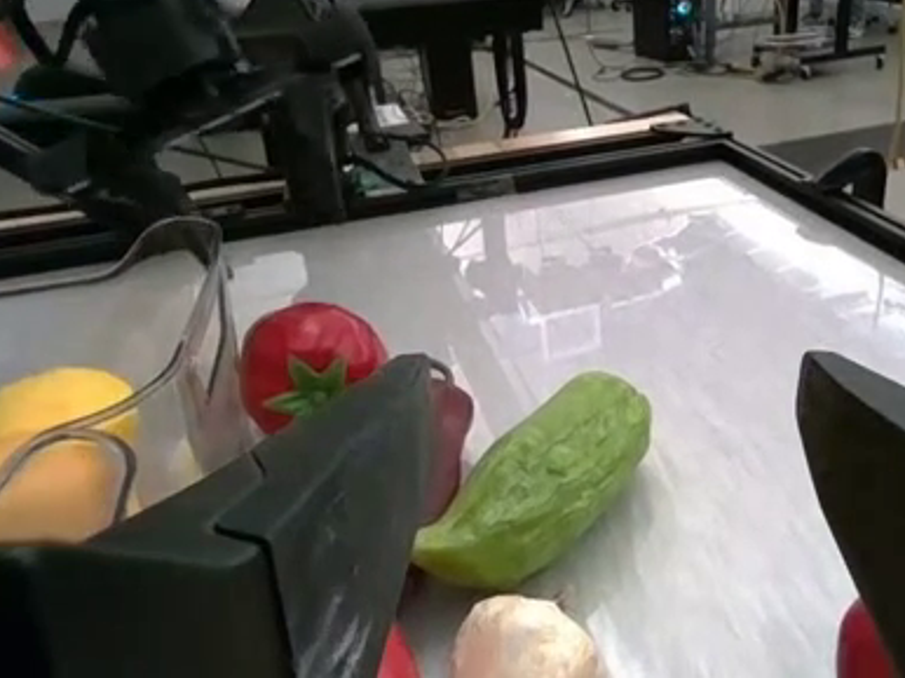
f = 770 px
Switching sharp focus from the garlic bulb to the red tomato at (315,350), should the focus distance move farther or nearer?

Farther

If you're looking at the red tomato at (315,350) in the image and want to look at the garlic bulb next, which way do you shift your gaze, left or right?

Right

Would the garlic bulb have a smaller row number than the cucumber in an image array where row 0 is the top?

No

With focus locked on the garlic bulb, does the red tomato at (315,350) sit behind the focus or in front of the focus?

Behind the focus

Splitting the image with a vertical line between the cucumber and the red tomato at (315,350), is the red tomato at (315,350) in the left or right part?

Left

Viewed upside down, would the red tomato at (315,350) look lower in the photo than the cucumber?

Yes

